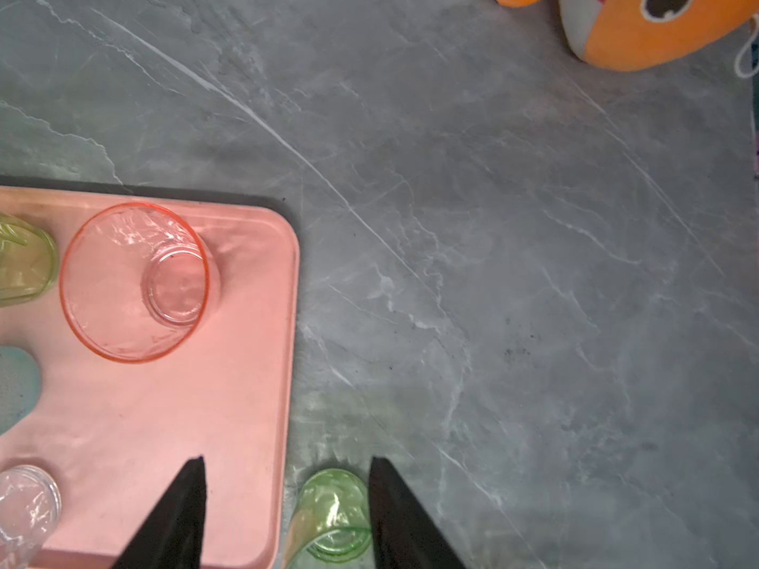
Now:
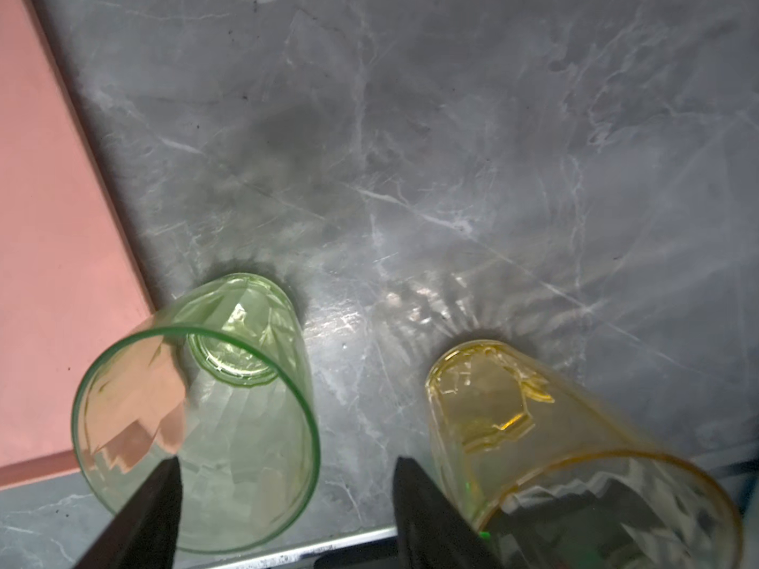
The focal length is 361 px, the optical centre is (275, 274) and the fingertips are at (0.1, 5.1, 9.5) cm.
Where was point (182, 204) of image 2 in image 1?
[327, 411]
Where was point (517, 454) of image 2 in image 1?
out of view
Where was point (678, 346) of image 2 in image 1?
out of view
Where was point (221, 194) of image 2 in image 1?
[354, 415]
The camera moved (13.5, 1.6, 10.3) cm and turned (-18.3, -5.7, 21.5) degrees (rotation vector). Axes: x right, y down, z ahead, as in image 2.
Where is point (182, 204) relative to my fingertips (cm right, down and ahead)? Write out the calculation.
Match in image 1: (327, 411)
Lens distortion: small
Without the rotation = (327, 411) rotated by (18.3, 5.7, -21.5) degrees = (384, 260)
Disparity in x = 384 - 182 = 202 px
Pixels from centre = 384 - 275 = 109 px
Depth = (focal length · move right - pixels from centre · move ahead) / disparity = (361 · 13.5 - 109 · 10.3) / 202 = (4873.5 - 1122.7) / 202 = 3750.8 / 202 = 18.6 cm
Right of the camera ≈ -4.8 cm
Down from the camera ≈ -3.4 cm
From the fingertips = (right, down, depth) - fingertips = (-4.8, -3.4, 18.6) - (0.1, 5.1, 9.5) = (-4.9, -8.5, 9.1) cm
Between the fingers? no
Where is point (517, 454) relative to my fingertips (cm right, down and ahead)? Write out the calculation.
Match in image 1: out of view, so can't triangulate
Depth ≈ 11.9 cm
Right of the camera ≈ 8.0 cm
Down from the camera ≈ 5.5 cm
From the fingertips = (right, down, depth) - fingertips = (8.0, 5.5, 11.9) - (0.1, 5.1, 9.5) = (7.9, 0.4, 2.4) cm
Between the fingers? no
